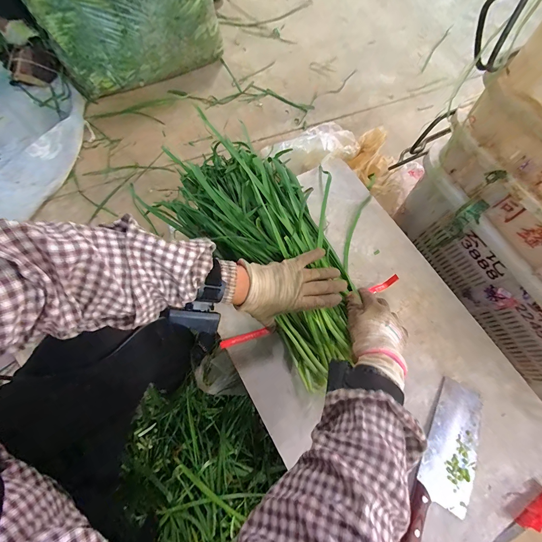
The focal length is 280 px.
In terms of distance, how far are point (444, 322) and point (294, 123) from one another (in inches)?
36.16

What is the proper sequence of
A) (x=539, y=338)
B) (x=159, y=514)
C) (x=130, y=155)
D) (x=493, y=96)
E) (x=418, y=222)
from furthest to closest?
(x=130, y=155) → (x=418, y=222) → (x=539, y=338) → (x=159, y=514) → (x=493, y=96)

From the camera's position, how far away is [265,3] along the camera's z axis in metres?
1.36

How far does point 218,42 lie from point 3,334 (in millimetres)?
1316

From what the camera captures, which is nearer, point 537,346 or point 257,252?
point 257,252

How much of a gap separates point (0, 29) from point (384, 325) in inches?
66.49

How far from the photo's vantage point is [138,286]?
293mm

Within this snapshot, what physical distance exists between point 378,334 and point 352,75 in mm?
1267

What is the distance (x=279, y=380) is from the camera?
1.519 ft

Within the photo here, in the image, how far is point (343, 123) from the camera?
3.692 ft

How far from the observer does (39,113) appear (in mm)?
1107

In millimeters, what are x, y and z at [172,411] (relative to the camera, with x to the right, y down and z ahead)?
(-213, 304, 601)

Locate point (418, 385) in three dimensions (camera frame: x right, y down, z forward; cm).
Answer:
(24.9, 19.4, 47.0)

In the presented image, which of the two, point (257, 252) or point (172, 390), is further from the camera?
point (172, 390)

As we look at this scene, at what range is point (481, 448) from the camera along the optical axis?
0.45 metres

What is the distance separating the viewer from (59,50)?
0.94 m

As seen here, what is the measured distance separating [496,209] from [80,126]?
129.6 cm

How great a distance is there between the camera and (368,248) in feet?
1.85

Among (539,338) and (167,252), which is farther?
(539,338)

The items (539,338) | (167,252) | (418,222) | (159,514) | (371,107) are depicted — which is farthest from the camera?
(371,107)

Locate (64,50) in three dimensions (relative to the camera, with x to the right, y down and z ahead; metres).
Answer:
(-0.687, -0.736, 0.927)

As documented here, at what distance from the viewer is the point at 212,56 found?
113.0 cm

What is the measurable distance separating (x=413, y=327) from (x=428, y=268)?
13.1 cm
